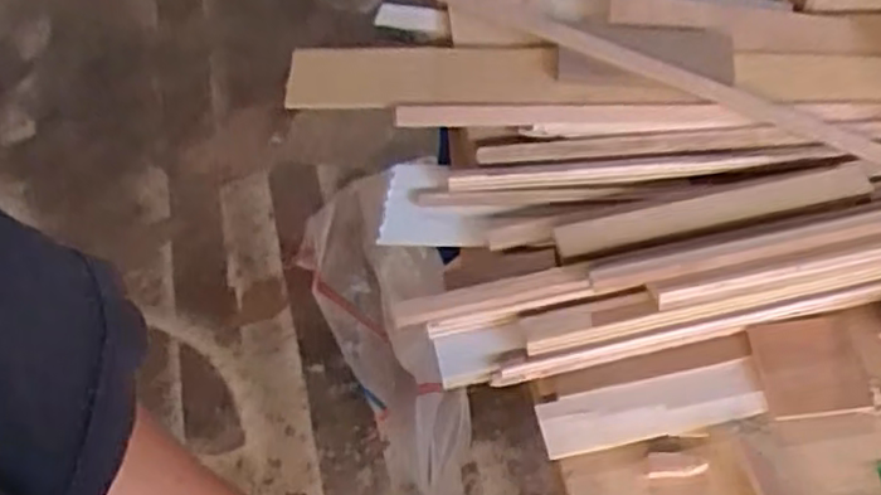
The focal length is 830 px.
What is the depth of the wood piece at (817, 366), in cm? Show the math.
Edges: (755, 377), (862, 360)
Real span ≈ 8.9 cm
Apparent span = sqrt((862 - 755)^2 + (377 - 360)^2) = 108 px
Depth = focal length * real span / apparent span = 830 * 8.9 / 108 = 68.4 cm
